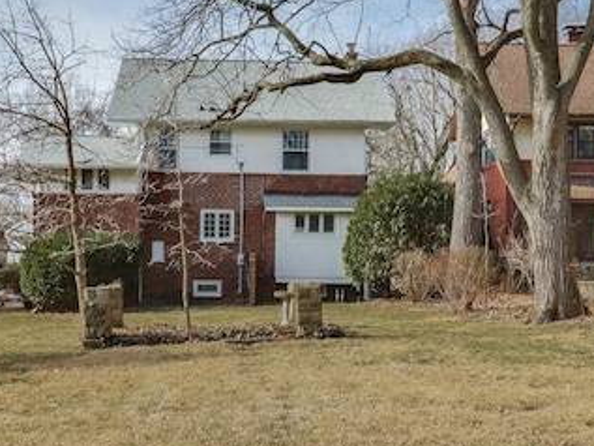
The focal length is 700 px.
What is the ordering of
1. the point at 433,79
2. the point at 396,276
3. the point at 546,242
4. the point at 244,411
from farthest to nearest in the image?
the point at 433,79, the point at 396,276, the point at 546,242, the point at 244,411

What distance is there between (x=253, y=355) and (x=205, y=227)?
14.6 m

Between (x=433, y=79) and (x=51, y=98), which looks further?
(x=433, y=79)

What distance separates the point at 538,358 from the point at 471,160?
433 inches

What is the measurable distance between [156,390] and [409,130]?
1319 inches

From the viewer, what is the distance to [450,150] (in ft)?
124

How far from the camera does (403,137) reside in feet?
128

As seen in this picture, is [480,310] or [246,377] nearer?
[246,377]

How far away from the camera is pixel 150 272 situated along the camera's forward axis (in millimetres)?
23158

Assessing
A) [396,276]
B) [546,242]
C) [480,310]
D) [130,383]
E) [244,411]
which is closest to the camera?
[244,411]

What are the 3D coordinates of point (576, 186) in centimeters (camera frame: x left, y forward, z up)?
(-923, 2454, 116)

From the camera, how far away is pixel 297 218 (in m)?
23.7

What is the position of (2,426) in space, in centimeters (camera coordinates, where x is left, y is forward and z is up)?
(263, 592, -181)

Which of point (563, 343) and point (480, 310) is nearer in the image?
point (563, 343)

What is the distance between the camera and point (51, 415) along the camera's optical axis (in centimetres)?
632

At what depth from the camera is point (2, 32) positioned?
10405 mm

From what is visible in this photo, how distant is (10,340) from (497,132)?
9303 millimetres

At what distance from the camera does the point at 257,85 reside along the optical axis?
1240 centimetres

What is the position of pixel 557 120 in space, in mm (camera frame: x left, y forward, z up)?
(-4326, 12391, 1684)

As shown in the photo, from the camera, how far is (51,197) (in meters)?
20.9

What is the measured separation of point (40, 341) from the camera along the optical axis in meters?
11.7

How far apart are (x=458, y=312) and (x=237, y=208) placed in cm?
1081

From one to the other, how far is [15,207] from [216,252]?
16.3 m
